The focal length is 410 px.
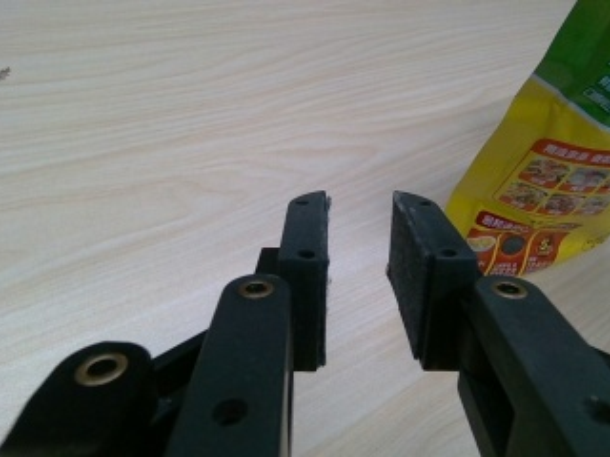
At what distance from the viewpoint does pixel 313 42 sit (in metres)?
0.343

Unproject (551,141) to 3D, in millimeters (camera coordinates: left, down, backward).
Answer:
(-97, -34, -155)

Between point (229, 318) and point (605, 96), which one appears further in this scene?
point (605, 96)

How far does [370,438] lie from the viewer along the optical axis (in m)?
0.159

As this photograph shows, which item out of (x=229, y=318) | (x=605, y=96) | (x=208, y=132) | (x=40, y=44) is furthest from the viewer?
(x=40, y=44)

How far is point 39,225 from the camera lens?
19.8 centimetres

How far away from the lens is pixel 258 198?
0.226 m

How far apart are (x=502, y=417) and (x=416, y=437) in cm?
10.9

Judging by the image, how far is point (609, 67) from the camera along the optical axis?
13.2cm

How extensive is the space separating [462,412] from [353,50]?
0.289m

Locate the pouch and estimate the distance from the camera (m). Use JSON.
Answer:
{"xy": [586, 143], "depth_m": 0.151}

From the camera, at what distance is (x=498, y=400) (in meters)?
0.069

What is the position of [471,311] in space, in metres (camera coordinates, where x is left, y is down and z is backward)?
(-0.031, 0.015, -0.074)

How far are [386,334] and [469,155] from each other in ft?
0.516

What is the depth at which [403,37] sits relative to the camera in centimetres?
37.6

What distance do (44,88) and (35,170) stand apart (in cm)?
7.1

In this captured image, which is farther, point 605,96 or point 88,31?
point 88,31

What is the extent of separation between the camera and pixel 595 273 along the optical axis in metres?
0.228
